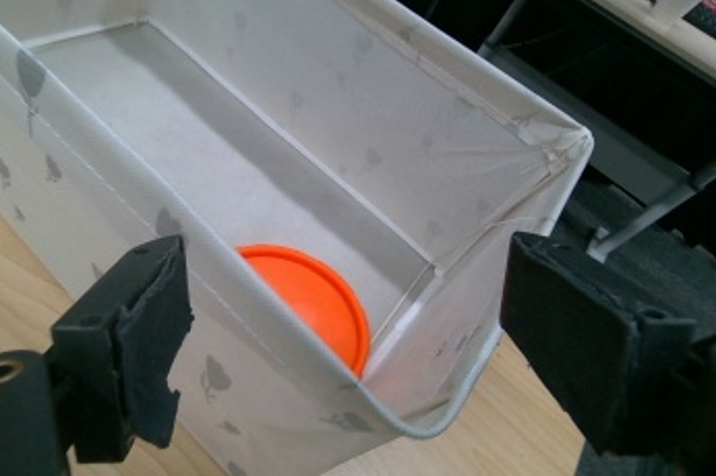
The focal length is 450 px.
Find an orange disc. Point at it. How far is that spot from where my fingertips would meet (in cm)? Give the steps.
Where the fingertips would meet: pixel (345, 253), depth ≈ 11.2 cm
Orange disc: pixel (311, 299), depth ≈ 38.2 cm
Ahead = object depth − fingertip depth = 38.2 − 11.2 = 27.0 cm
Right of the fingertips ≈ -0.7 cm
Down from the fingertips ≈ 5.4 cm
Total distance = √(ahead² + right² + down²) = √(27.0² + (-0.7)² + 5.4²) = 27.5 cm
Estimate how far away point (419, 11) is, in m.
2.001
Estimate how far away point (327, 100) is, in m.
0.446
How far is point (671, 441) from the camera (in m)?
0.065
